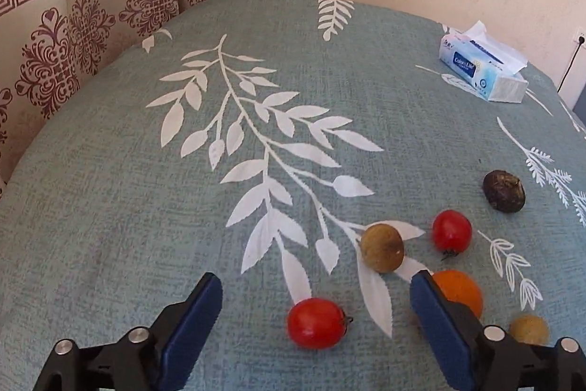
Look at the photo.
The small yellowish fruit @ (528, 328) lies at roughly 0.13 m from the camera.
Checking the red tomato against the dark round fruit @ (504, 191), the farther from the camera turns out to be the dark round fruit.
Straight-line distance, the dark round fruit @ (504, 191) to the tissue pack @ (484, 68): 0.21 m.
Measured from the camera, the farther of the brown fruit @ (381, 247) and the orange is the brown fruit.
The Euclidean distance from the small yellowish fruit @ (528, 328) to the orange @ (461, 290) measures 0.06 m.
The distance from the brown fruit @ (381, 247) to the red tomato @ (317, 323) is 0.06 m.
